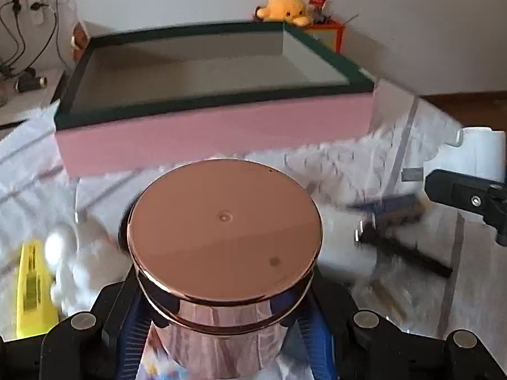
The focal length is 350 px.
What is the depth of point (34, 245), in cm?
20.5
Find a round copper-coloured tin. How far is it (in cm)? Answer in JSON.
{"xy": [224, 238], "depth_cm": 8.4}
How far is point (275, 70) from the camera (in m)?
0.435
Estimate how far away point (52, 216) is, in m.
0.239
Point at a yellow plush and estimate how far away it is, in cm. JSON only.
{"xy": [283, 6], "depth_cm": 115.2}
